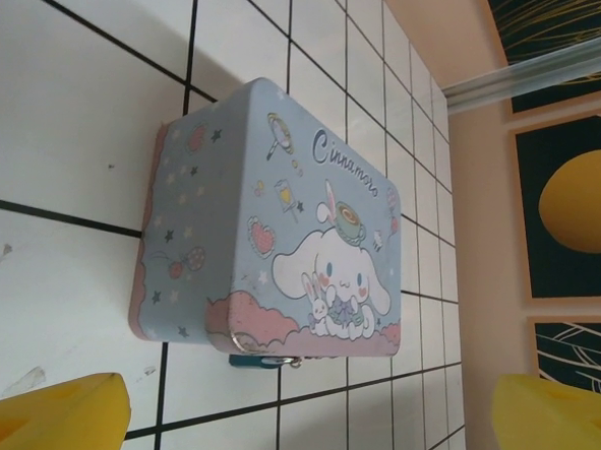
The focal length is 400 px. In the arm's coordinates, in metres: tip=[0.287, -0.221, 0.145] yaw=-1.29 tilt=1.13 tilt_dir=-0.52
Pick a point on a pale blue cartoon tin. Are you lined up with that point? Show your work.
Pale blue cartoon tin: at (271, 248)
Where the gripper would land, going straight down: (41, 366)
Error right in the image ≈ 0.056 m
Error up in the image ≈ 0.051 m
Image right, in the arm's axes = (cos(yaw), sin(yaw)) = (cos(-1.29), sin(-1.29)) = (0.277, -0.961)
Image up, in the arm's axes = (-sin(yaw), cos(yaw)) = (0.961, 0.277)
Move = error right * image right + error up * image up = 0.056 * (0.277, -0.961) + 0.051 * (0.961, 0.277) = (0.065, -0.040) m
Goal = tip + move = (0.287, -0.221) + (0.065, -0.040) = (0.352, -0.261) m
Length of the move = sqrt(0.065^2 + (-0.040)^2) = 0.076 m
Lined up (within 0.02 m)? 0.076 >= 0.02, so no
